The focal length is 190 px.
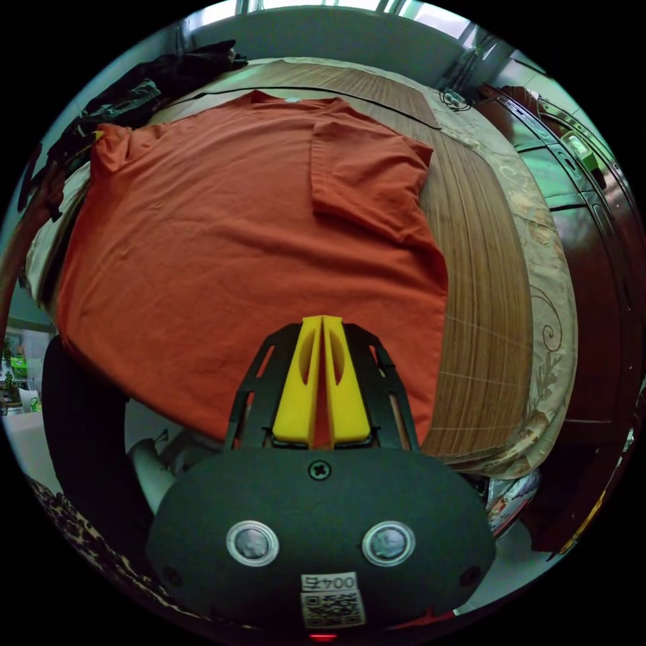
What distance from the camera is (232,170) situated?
184 millimetres

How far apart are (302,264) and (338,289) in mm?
43

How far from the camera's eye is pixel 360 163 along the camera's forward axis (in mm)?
201

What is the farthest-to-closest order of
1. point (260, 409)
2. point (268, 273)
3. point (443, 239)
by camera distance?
point (443, 239), point (268, 273), point (260, 409)

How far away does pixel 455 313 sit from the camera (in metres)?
0.20

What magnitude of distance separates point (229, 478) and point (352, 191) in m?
0.27

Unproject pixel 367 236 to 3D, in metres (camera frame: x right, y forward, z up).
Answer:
(0.048, 0.190, 0.100)

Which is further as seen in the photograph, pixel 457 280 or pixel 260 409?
pixel 457 280

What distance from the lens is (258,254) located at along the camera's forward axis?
0.17m

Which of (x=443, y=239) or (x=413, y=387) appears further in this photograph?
(x=443, y=239)

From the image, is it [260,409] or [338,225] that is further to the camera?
[338,225]

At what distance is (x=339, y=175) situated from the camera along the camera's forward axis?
197 millimetres

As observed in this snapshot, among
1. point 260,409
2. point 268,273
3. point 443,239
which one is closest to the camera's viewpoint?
point 260,409

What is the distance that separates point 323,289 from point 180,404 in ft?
0.60

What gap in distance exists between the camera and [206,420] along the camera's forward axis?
14.5cm

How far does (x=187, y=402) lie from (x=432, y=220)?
0.37 metres

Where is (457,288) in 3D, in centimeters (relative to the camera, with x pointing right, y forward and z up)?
(17.3, 20.4, 5.1)

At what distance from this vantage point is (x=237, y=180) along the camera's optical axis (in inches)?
7.19

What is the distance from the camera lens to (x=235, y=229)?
174mm

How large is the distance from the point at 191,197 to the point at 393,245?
265 millimetres

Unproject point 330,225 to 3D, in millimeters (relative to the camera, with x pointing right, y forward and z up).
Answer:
(7, 187, 111)

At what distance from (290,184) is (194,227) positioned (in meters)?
0.13

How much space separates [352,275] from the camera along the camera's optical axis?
18.2cm
